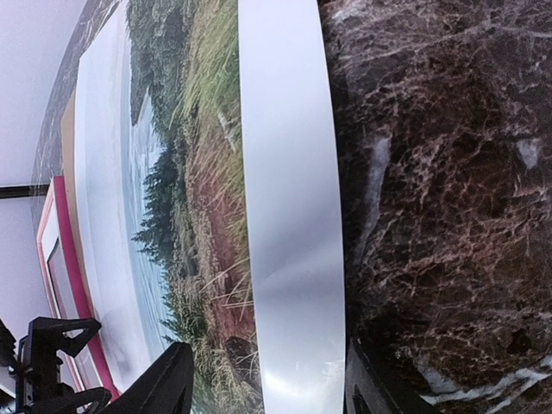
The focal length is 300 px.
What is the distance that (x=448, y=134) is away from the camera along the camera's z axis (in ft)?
0.23

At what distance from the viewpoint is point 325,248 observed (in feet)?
0.32

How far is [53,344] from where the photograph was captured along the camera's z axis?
0.831ft

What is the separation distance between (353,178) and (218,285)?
0.257 ft

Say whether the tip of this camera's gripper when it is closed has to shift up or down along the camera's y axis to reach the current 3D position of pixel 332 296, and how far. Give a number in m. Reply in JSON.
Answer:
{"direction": "up", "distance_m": 0.021}

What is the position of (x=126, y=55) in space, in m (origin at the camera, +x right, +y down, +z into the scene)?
(-0.108, -0.116, 0.187)

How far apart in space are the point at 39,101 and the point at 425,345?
711mm

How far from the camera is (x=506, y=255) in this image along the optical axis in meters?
0.06

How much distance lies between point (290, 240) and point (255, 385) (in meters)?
0.07

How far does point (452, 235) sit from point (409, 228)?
1.4cm

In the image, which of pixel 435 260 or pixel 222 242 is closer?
pixel 435 260

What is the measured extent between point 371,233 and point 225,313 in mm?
79

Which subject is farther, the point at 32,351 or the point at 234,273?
the point at 32,351

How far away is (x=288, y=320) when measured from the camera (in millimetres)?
109

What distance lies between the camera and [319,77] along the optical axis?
95 mm

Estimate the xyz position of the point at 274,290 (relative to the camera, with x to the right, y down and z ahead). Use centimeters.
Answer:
(0.3, 3.2, 11.1)

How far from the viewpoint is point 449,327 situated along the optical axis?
7.4cm

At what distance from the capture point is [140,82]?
171mm

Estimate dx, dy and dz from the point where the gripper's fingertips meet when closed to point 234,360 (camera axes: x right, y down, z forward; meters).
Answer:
(-0.017, 0.023, 0.037)

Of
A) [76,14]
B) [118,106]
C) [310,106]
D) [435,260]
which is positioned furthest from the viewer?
[76,14]

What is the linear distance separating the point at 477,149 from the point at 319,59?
0.198 feet

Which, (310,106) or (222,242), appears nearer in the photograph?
(310,106)

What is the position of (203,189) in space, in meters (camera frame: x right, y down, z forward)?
(-0.030, -0.008, 0.133)

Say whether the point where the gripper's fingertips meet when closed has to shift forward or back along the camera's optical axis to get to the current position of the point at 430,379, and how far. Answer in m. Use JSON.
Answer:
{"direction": "back", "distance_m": 0.017}

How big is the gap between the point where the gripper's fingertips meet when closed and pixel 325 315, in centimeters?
2.5

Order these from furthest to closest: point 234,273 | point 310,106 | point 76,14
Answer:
point 76,14 > point 234,273 > point 310,106

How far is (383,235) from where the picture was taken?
0.286 ft
